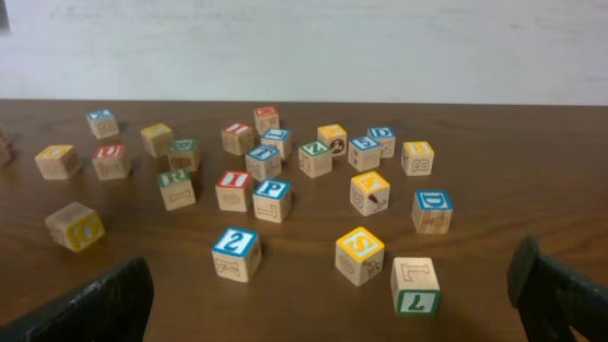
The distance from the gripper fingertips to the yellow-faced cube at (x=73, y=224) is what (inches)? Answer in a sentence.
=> The yellow-faced cube at (x=73, y=224) is located 12.2 inches from the end effector's fingertips.
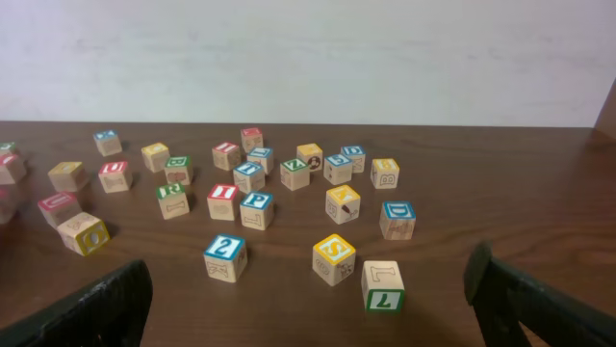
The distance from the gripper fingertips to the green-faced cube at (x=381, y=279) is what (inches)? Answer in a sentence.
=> The green-faced cube at (x=381, y=279) is located 7.2 inches from the end effector's fingertips.
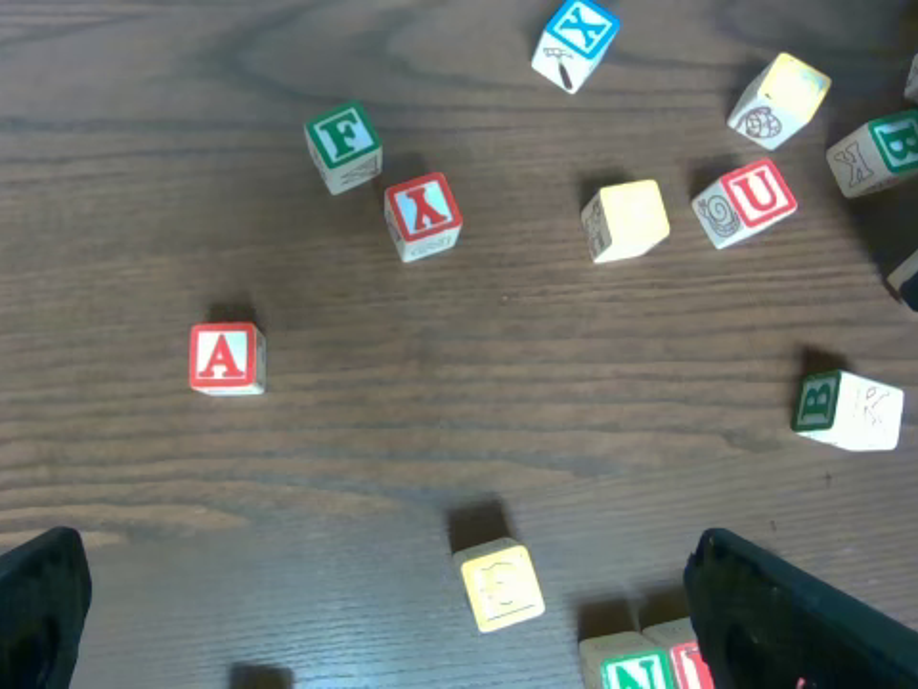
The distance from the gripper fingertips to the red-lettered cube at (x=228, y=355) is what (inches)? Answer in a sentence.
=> The red-lettered cube at (x=228, y=355) is located 8.0 inches from the end effector's fingertips.
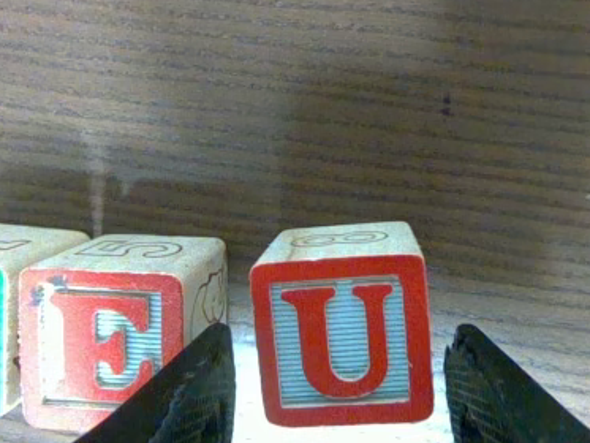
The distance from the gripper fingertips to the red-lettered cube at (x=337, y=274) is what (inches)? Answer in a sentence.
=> The red-lettered cube at (x=337, y=274) is located 0.8 inches from the end effector's fingertips.
